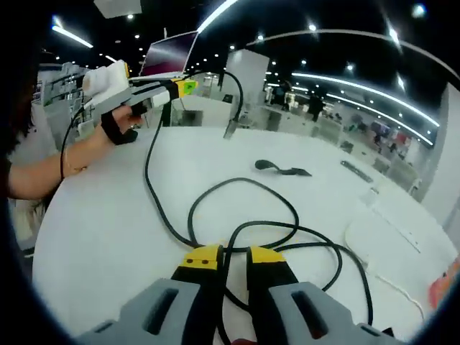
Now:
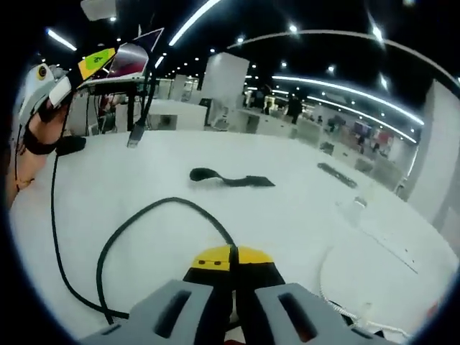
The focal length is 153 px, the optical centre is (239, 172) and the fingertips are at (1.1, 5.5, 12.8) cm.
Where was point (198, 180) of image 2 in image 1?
[261, 169]
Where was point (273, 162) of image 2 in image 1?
[306, 158]
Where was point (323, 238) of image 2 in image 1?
[347, 213]
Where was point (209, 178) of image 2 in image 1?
[269, 168]
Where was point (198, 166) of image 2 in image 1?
[260, 159]
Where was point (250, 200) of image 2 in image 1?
[296, 185]
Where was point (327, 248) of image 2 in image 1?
[350, 219]
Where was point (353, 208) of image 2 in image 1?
[369, 196]
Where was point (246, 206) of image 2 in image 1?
[296, 188]
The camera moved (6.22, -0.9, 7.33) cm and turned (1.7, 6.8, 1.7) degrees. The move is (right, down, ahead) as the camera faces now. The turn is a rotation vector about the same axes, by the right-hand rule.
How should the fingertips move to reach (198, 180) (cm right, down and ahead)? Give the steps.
Match in image 1: (261, 169)
Lens distortion: small
Without the rotation = (261, 169) rotated by (-1.7, -6.8, -1.7) degrees = (243, 173)
Disparity in x = 243 - 198 = 45 px
Pixels from centre = 243 - 239 = 4 px
Depth = (focal length × move right - pixels from centre × move ahead) / disparity = (153 × 6.22 - 4 × 7.33) / 45 = (951.66 - 29.32) / 45 = 922.34 / 45 = 20.5 cm
Right of the camera ≈ -5.7 cm
Down from the camera ≈ 1.1 cm
Offset = (right, down, depth) - fingertips = (-5.7, 1.1, 20.5) - (1.1, 5.5, 12.8) = (-6.8, -4.4, 7.7) cm
Between the fingers? no
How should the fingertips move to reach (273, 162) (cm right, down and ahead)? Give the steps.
Match in image 1: (306, 158)
Lens distortion: too large to triangulate
Depth ≈ 37.0 cm
Right of the camera ≈ 8.5 cm
Down from the camera ≈ -2.6 cm
Offset = (right, down, depth) - fingertips = (8.5, -2.6, 37.0) - (1.1, 5.5, 12.8) = (7.4, -8.1, 24.2) cm
Between the fingers? no
